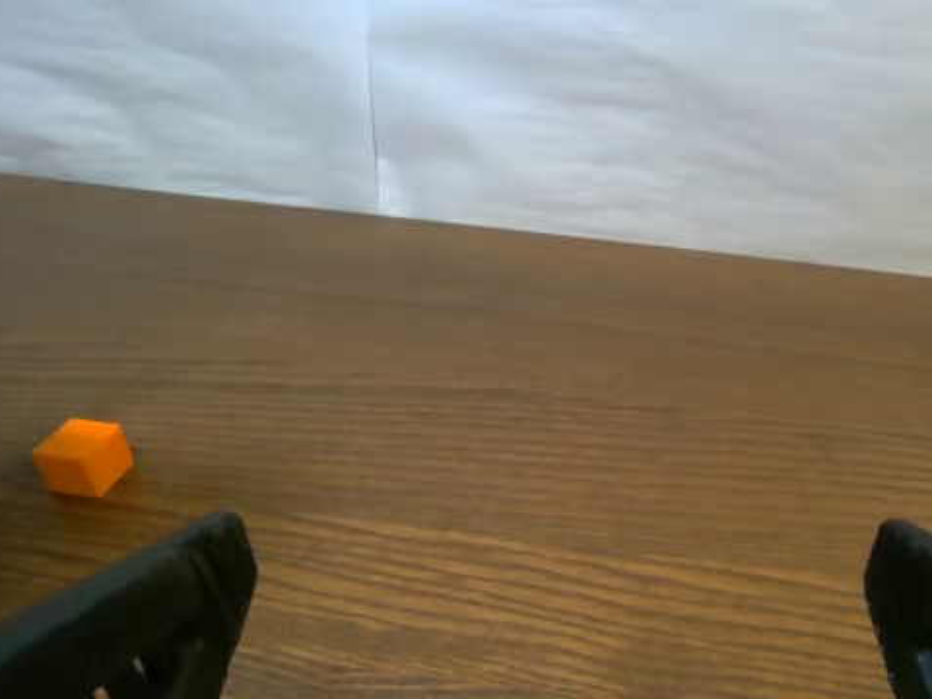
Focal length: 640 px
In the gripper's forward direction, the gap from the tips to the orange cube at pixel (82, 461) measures 16 centimetres.
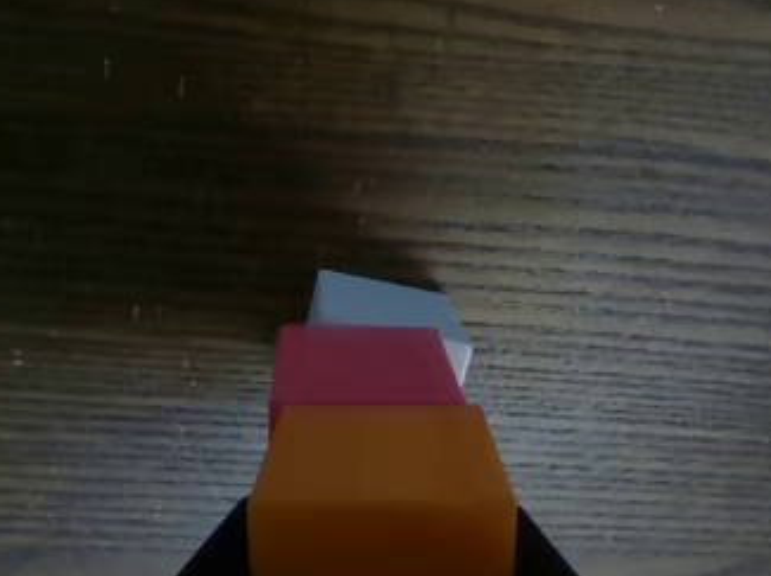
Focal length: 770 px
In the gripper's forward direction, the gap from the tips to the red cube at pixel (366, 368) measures 2 centimetres.
